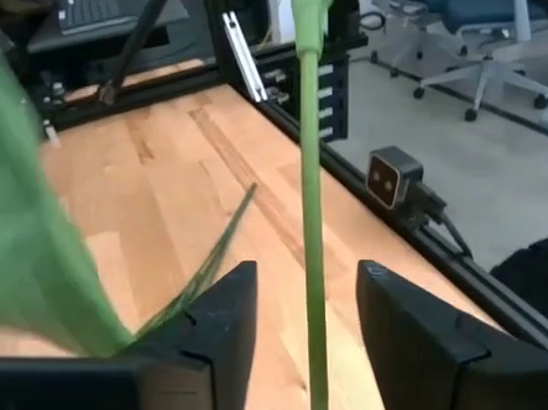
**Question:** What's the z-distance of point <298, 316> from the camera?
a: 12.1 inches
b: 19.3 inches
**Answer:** a

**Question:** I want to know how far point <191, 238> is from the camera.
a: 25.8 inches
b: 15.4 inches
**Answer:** b

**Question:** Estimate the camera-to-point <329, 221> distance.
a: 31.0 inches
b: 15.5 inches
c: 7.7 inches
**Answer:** b

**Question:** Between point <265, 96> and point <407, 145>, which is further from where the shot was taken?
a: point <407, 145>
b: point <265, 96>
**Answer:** a

